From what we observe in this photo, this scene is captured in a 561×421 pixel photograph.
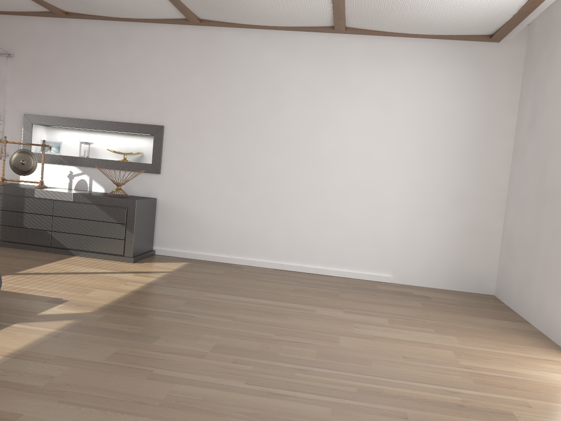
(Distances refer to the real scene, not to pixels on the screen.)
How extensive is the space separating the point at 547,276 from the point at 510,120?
1.72 meters

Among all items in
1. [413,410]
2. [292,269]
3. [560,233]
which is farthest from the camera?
[292,269]

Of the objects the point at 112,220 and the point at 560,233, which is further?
the point at 112,220

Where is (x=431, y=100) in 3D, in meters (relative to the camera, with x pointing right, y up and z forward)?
(1.48, 1.07, 4.74)

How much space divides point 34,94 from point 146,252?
85.5 inches

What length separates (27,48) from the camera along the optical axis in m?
5.28

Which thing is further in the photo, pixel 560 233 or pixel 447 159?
pixel 447 159

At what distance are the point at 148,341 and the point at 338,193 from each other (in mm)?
2757

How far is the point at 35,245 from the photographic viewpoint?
4789 millimetres

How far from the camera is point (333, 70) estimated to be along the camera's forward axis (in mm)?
4849

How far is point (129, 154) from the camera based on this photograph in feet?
17.2

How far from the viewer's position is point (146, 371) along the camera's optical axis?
227 centimetres

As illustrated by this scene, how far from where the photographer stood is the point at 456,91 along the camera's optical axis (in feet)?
15.4

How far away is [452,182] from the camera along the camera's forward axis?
4757 millimetres

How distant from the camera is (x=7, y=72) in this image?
5.33 meters

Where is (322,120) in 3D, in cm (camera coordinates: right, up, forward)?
(42, 91, 489)

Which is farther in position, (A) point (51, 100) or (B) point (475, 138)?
(A) point (51, 100)

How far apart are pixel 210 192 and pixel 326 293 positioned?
1717 mm

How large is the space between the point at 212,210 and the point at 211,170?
42 centimetres

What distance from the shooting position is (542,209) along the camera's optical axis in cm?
383

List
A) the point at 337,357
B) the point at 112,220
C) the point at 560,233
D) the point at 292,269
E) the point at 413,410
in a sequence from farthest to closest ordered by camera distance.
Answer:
the point at 292,269 > the point at 112,220 > the point at 560,233 > the point at 337,357 > the point at 413,410

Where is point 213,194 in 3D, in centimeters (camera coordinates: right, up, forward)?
(-70, 17, 509)

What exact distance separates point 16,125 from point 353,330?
14.3 ft
